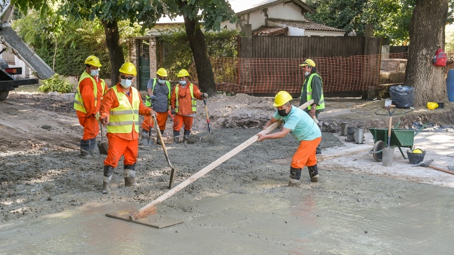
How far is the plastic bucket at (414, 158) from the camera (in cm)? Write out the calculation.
Opposite edges: (406, 154), (425, 154)
Real size ≈ 31.3 cm
Apparent size = 425 - 406 = 19 px
Focal length ≈ 530 px
Depth = focal length * real size / apparent size = 530 * 31.3 / 19 = 873.1 cm
